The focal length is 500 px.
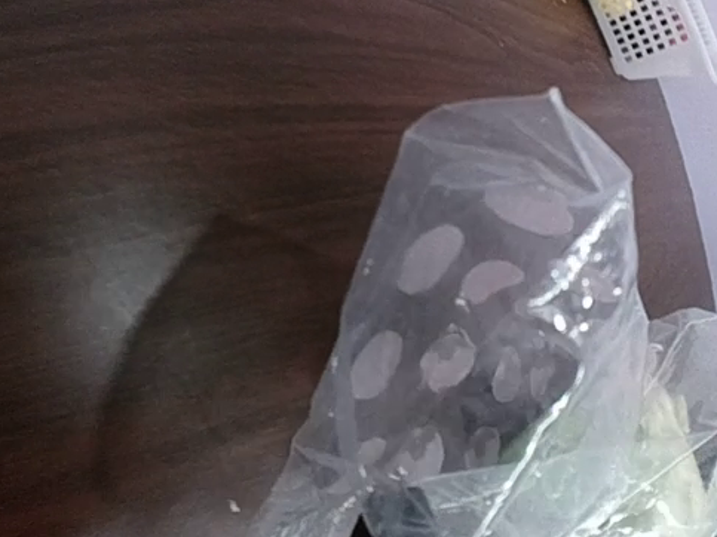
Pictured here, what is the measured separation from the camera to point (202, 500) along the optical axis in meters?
0.13

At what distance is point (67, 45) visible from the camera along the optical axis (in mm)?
125

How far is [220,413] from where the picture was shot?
14.2 centimetres

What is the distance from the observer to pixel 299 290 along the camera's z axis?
16.8cm

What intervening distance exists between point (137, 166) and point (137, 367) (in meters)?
0.06

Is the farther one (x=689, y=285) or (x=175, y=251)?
(x=689, y=285)

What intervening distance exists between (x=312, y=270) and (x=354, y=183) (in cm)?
4.1

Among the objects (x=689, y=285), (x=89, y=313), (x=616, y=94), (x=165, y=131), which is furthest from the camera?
(x=689, y=285)

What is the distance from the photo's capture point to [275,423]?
0.15m

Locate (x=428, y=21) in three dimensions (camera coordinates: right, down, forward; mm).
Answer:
(36, -132, 242)

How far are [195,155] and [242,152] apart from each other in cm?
1.8

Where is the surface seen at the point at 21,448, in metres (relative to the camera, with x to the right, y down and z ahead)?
(-0.087, 0.047, 0.103)

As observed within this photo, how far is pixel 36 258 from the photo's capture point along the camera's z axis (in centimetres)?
11.4

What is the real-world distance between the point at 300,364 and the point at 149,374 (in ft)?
0.17

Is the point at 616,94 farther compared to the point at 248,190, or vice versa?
the point at 616,94

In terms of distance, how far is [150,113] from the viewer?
0.463 ft

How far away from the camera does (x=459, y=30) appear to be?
26.1 centimetres

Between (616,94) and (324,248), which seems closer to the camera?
(324,248)

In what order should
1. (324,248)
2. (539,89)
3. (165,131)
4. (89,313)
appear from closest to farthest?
(89,313) < (165,131) < (324,248) < (539,89)

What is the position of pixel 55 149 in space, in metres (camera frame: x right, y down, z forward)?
(-0.086, -0.033, 0.121)

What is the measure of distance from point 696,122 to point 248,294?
0.77 metres

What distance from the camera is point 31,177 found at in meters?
0.12

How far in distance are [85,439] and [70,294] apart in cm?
3.9
